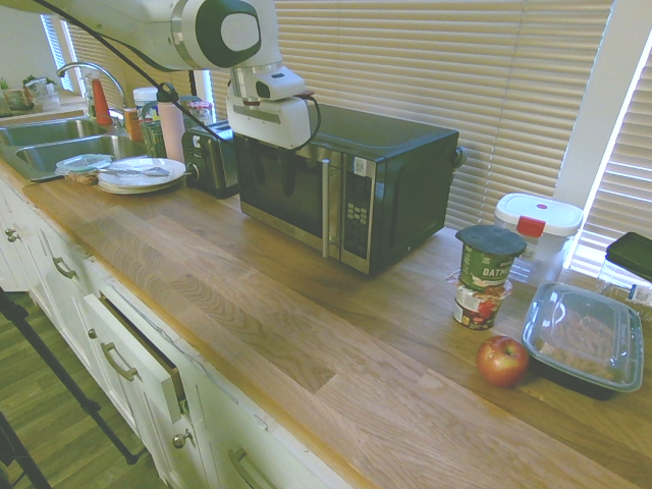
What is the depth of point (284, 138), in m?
0.65
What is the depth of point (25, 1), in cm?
36.8
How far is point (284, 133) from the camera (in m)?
0.65
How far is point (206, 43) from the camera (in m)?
0.52
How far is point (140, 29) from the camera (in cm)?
55.8
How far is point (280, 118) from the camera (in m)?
0.64
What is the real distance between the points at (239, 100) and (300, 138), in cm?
15.2
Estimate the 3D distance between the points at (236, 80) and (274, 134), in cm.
9.9
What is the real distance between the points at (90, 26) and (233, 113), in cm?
26.8
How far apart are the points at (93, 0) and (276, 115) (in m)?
0.27
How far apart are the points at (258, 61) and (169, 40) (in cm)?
12.8
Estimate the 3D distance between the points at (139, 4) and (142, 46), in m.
0.05
